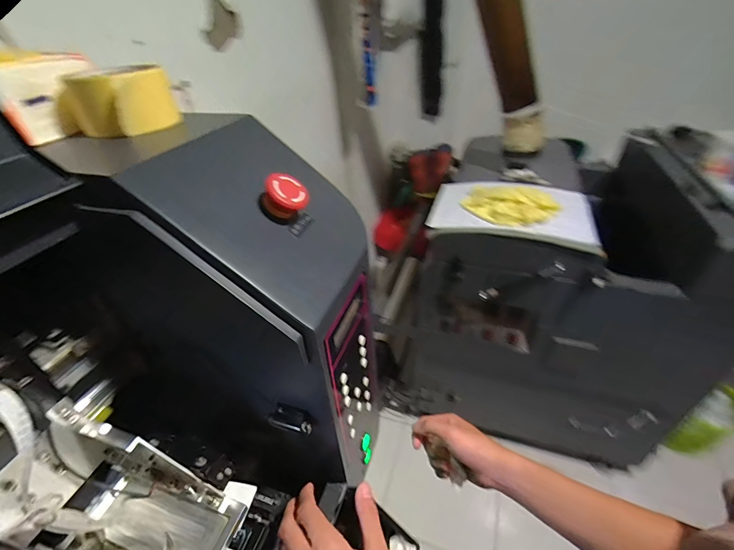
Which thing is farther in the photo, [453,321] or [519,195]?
[453,321]

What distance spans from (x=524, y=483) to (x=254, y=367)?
0.364 meters

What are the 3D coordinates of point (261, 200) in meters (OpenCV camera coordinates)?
(-0.091, -0.064, 0.299)

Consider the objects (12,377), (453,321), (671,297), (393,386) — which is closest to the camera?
(12,377)

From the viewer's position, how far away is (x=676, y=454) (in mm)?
1305

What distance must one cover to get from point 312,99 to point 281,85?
0.126 m

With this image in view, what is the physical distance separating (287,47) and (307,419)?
1.320 meters

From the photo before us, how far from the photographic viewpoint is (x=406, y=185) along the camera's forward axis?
2027 millimetres

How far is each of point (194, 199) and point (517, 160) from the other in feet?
3.666

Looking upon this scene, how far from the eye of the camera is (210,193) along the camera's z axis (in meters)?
0.332

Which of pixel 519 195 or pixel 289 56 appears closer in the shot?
pixel 519 195

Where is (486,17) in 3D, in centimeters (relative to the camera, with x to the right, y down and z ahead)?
(30.3, -65.2, 87.6)

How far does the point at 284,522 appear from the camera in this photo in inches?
14.45

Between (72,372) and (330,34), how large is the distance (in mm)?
1441

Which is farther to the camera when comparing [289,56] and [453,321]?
[289,56]

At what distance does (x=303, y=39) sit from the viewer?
4.000 ft

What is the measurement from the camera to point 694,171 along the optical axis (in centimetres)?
102.3

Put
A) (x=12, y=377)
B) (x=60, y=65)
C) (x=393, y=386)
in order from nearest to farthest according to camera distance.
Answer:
1. (x=12, y=377)
2. (x=60, y=65)
3. (x=393, y=386)

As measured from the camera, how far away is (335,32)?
1.316 meters

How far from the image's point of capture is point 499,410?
133.8cm

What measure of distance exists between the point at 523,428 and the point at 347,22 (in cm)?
166.0

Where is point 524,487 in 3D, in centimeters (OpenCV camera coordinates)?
(19.8, 26.7, 43.5)

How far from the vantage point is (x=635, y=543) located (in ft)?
1.214
